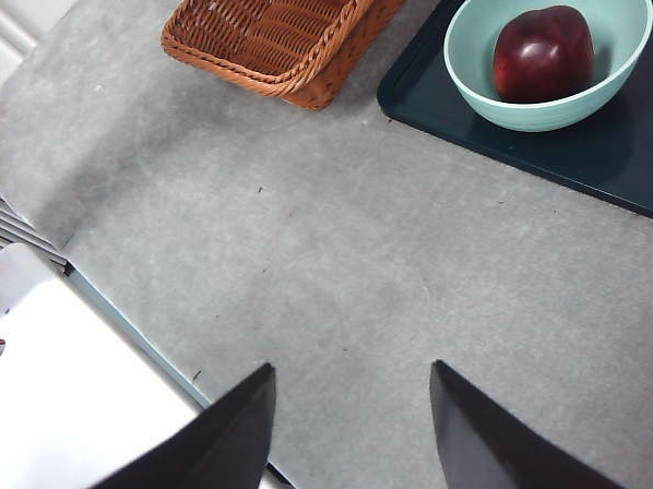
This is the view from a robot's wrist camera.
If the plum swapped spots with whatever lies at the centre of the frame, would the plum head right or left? left
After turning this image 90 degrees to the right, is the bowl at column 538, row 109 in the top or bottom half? bottom
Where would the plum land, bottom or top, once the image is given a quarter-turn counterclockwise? top
